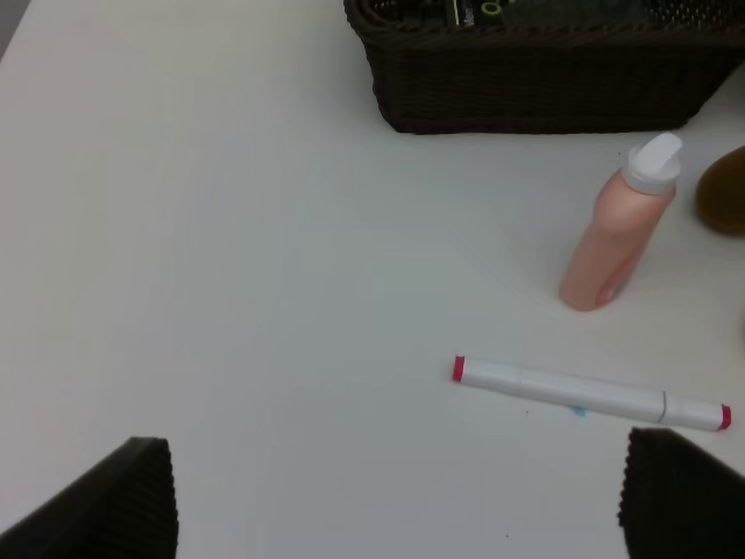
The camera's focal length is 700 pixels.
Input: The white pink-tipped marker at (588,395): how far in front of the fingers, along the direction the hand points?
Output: 10.0 inches forward.
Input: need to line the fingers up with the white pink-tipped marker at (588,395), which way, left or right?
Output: Right!
